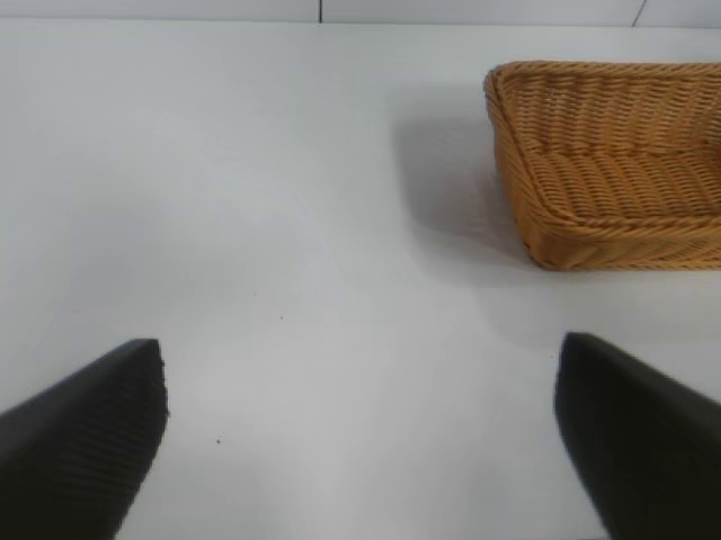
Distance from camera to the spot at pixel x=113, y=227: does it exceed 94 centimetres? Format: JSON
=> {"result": false}
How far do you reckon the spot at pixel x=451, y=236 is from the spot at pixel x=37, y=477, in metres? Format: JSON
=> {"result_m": 0.427}
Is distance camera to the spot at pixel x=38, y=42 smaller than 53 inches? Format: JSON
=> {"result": true}
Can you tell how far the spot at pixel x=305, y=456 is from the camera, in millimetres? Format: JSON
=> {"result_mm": 355}
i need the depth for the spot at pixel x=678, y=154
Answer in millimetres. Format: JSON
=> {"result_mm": 569}
